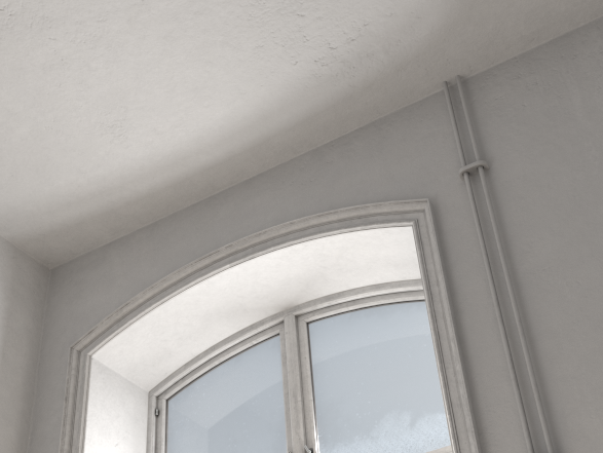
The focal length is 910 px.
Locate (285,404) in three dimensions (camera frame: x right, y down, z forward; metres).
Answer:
(-0.08, 0.86, 4.40)

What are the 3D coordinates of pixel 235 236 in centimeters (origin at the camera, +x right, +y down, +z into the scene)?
(-32, 5, 448)

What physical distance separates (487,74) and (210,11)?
129 cm

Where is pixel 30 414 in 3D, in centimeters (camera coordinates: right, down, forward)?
(-136, 95, 455)

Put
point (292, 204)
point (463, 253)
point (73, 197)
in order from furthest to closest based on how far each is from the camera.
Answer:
point (73, 197), point (292, 204), point (463, 253)

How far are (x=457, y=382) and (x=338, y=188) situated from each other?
125 centimetres

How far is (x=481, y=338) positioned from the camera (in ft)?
11.3

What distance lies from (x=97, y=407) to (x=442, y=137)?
2.11 meters

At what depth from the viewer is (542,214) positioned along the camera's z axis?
3615 mm

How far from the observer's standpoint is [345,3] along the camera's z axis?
12.7 feet

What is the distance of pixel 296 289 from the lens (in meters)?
4.54

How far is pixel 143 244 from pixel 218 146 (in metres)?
0.74

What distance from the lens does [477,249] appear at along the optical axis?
3.69m

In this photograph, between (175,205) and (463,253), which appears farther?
(175,205)

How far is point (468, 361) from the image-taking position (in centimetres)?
343

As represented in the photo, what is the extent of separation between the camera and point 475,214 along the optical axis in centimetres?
374

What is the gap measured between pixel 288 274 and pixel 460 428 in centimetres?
142

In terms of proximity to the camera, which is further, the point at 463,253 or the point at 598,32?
the point at 598,32

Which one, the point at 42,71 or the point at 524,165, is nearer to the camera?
the point at 524,165

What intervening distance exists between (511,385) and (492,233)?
68 cm

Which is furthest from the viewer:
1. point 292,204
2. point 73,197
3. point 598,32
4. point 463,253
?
point 73,197

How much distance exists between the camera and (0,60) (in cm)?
399

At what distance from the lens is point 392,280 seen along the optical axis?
441 centimetres
